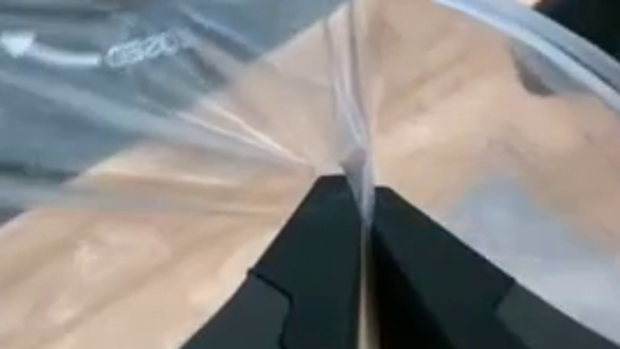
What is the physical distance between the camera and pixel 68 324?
0.307 meters

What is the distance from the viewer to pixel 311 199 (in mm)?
99

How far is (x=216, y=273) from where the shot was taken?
0.316 meters

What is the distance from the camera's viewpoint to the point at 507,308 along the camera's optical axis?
0.072 metres

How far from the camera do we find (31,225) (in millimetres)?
328

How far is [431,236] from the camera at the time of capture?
88mm

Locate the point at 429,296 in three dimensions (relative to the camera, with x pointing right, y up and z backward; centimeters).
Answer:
(1.1, -1.2, -7.4)

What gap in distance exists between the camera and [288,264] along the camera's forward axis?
0.080 meters

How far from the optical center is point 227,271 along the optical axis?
0.316m

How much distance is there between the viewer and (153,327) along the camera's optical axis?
0.306m
